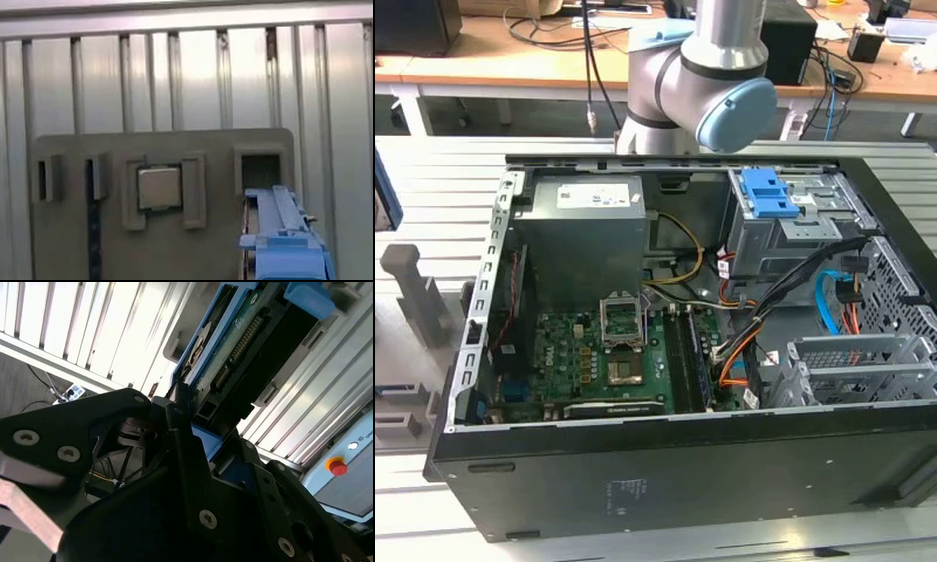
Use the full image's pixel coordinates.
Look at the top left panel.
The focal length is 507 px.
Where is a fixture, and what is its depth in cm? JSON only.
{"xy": [76, 236], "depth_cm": 39.9}
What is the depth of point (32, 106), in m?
0.414
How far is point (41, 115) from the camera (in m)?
0.411
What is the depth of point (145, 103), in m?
0.412
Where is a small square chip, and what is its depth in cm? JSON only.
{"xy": [158, 188], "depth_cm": 39.3}
